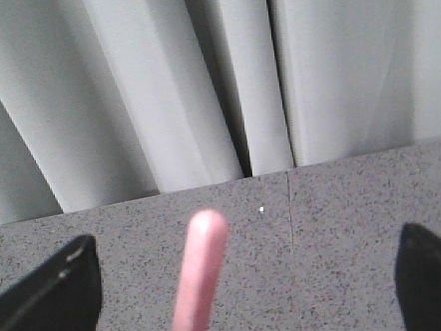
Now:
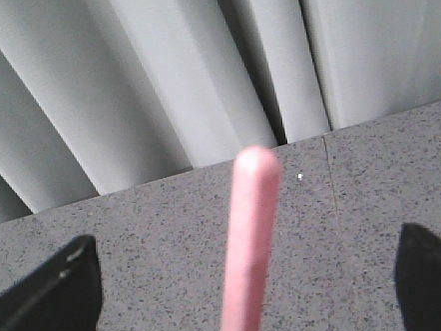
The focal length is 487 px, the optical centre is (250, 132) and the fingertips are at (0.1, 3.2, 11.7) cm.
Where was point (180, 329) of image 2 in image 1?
out of view
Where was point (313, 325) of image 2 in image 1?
out of view
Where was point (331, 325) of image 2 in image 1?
out of view
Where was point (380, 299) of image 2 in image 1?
out of view
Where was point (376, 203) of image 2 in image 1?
[330, 241]
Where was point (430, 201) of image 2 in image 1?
[379, 243]
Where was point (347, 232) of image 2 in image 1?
[301, 267]
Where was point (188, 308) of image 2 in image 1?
out of view
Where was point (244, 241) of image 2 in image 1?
[192, 288]
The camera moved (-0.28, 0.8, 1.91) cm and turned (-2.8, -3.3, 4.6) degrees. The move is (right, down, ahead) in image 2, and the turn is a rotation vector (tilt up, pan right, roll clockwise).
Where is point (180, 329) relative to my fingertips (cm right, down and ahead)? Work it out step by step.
Match in image 1: out of view, so can't triangulate
Estimated depth: about 32.5 cm
Right of the camera = (x - centre x) * depth / focal length = (180 - 250) * 32.5 / 487 = -4.7 cm
Down from the camera = (y - centre y) * depth / focal length = (329 - 132) * 32.5 / 487 = 13.1 cm
From the fingertips = (right, down, depth) - fingertips = (-4.7, 13.1, 32.5) - (0.1, 3.2, 11.7) = (-4.8, 9.9, 20.8) cm
Between the fingers? no
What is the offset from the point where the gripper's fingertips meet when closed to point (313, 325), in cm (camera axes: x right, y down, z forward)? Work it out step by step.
Match in image 1: out of view, so can't triangulate
Estimated depth: about 29.5 cm
Right of the camera = (x - centre x) * depth / focal length = (313 - 250) * 29.5 / 487 = 3.8 cm
Down from the camera = (y - centre y) * depth / focal length = (325 - 132) * 29.5 / 487 = 11.7 cm
From the fingertips = (right, down, depth) - fingertips = (3.8, 11.7, 29.5) - (0.1, 3.2, 11.7) = (3.7, 8.5, 17.8) cm
Between the fingers? no
